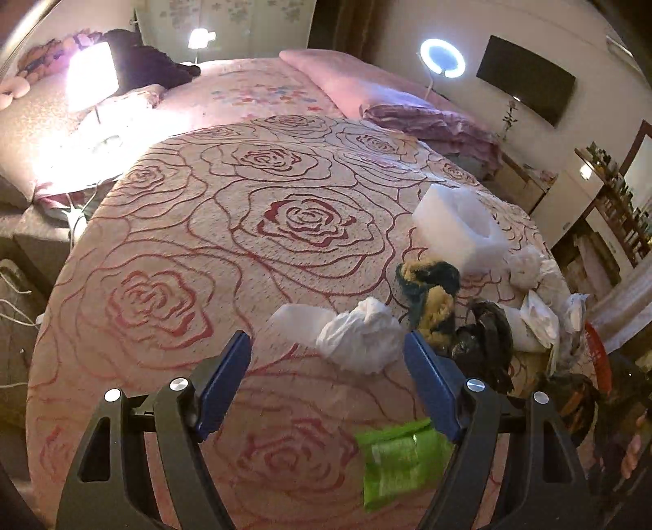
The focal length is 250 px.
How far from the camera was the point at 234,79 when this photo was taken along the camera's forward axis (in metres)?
0.976

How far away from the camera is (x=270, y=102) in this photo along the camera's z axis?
74.9 cm

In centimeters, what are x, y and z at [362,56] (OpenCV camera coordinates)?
(53.2, -313.2, 263.5)

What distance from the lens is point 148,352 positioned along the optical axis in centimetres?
11.8

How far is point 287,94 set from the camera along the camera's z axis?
83.4cm

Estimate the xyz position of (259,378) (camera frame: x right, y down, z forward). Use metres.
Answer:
(-0.037, 0.060, 0.128)

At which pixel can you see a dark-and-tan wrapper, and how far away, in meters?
[428,294], 0.146 meters

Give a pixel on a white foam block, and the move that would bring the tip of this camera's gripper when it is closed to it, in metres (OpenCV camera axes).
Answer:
[459, 230], offset (0.105, -0.067, 0.046)

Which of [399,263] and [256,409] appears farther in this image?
[399,263]

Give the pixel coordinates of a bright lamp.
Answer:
(92, 76)

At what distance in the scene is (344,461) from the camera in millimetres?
108

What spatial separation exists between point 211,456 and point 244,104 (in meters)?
0.952

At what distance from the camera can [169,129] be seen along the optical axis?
0.564 m

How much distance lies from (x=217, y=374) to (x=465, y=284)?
8.12 inches

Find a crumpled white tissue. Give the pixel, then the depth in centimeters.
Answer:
[361,338], 12.9 centimeters

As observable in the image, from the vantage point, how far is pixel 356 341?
128mm

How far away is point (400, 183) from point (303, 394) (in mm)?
245

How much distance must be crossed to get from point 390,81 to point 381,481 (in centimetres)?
130.0

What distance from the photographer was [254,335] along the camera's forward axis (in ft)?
0.465

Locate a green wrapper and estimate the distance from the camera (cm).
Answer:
(401, 461), 9.7 cm

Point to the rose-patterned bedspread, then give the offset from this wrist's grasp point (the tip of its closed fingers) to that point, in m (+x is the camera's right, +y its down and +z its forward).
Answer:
[171,253], offset (-0.112, -0.048, 0.029)

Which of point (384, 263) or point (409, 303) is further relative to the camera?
point (384, 263)
